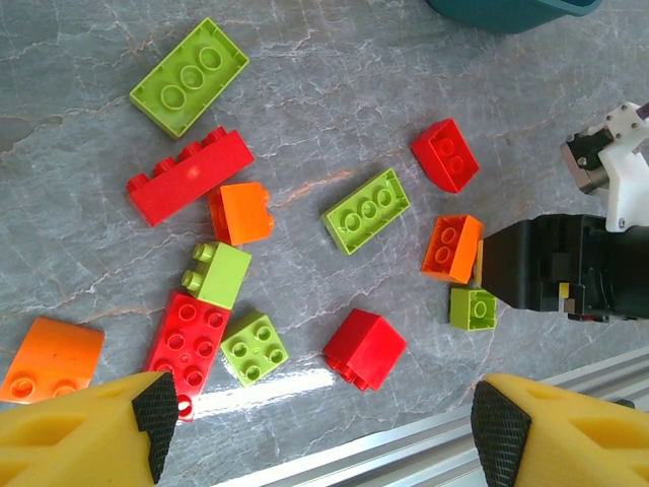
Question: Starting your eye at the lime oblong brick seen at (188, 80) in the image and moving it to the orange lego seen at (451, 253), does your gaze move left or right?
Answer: Right.

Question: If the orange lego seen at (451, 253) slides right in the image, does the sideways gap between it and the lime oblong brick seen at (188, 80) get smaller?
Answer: No.

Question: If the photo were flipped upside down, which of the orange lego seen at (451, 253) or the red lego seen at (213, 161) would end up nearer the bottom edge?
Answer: The red lego.

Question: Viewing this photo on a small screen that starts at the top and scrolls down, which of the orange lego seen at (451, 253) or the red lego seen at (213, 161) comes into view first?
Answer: The red lego.

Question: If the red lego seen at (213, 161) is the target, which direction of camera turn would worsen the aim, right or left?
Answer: Right.

